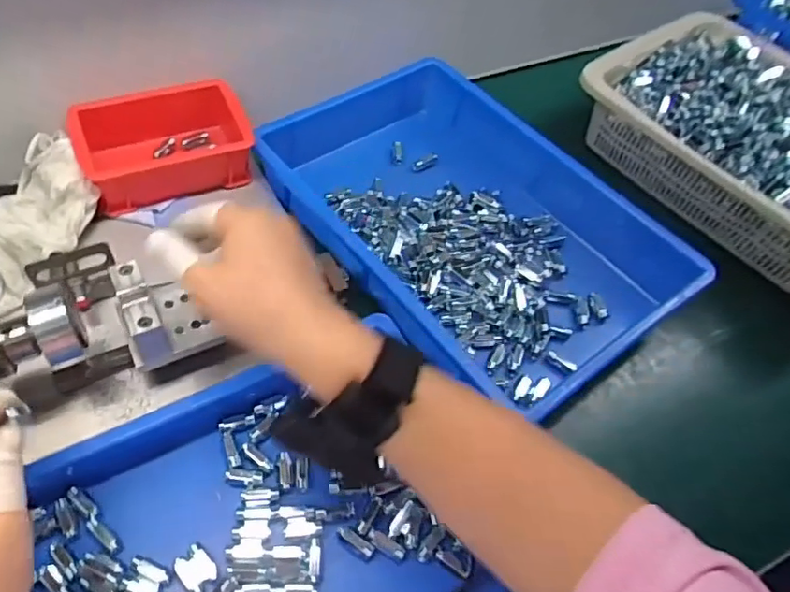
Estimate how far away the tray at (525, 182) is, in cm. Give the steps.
Endpoints: (288, 115), (615, 361)
Real size ≈ 38.7 cm
Size in pixels = √((615 − 288)² + (361 − 115)²) = 409 px
Focal length ≈ 570 px
Distance from the camera = focal length × real size ÷ size in pixels = 570 × 38.7 ÷ 409 = 53.9 cm
